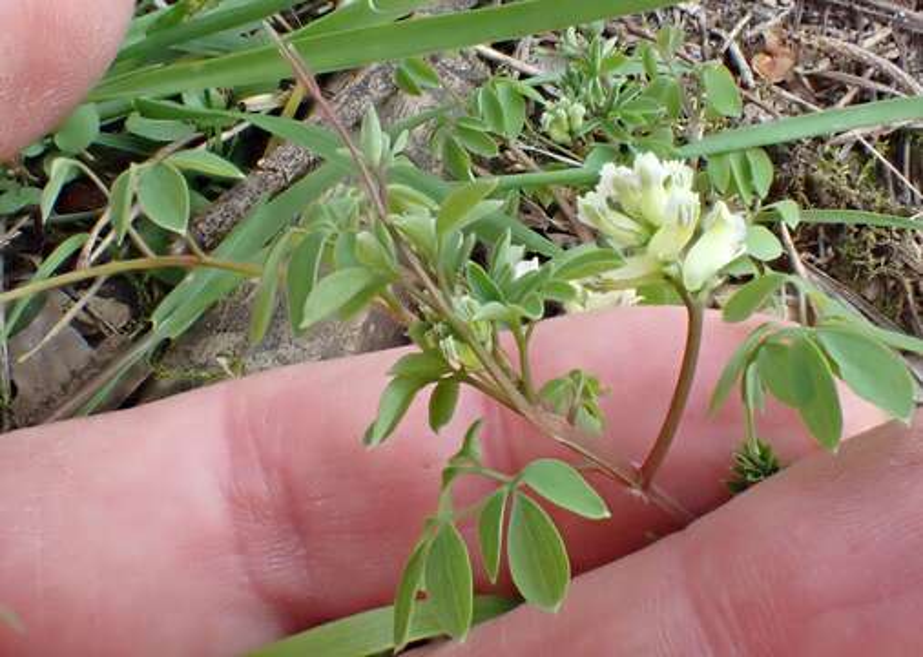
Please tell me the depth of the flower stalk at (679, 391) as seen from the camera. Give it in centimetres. Approx. 13.5 cm.
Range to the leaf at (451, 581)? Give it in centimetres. Approx. 12.6 cm.
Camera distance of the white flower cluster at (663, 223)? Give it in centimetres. Approx. 12.7 cm.
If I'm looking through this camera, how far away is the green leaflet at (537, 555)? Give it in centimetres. Approx. 12.7 cm.
